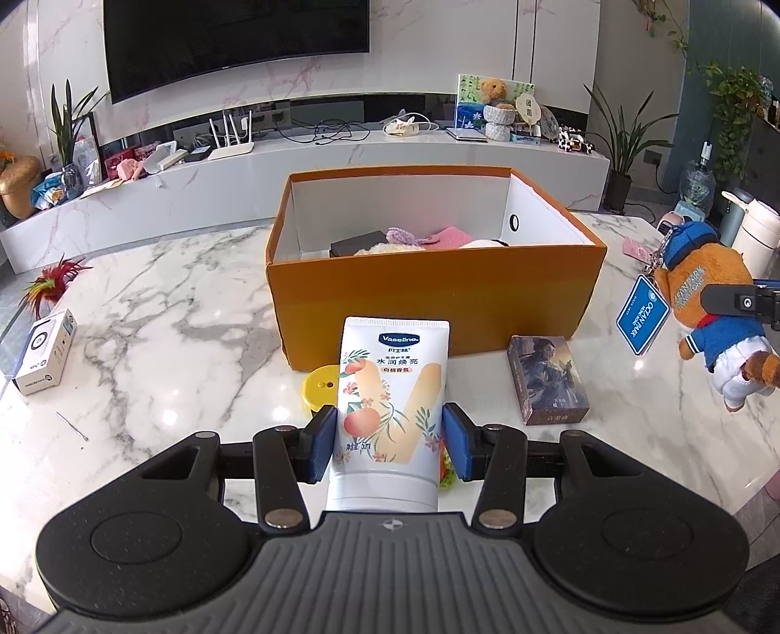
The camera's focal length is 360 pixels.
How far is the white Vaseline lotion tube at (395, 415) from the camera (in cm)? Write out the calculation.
Real size ≈ 4.2 cm
Edge pixels: (338, 411), (440, 419)
Size in pixels = √((440 − 338)² + (419 − 411)²) = 102 px
Distance from the camera = focal length × real size / size in pixels = 360 × 4.2 / 102 = 14.8 cm
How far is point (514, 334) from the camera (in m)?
0.334
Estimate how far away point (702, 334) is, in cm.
16.9
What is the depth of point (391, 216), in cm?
45.8
